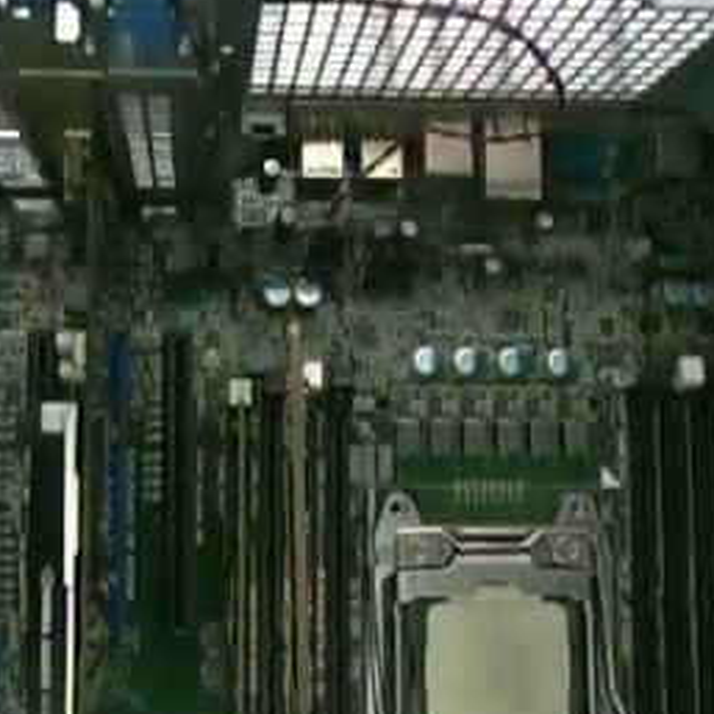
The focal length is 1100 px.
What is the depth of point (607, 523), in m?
0.339
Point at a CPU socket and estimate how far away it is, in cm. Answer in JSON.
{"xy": [498, 709], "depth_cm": 32.6}
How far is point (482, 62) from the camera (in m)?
0.286
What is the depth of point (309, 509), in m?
0.333
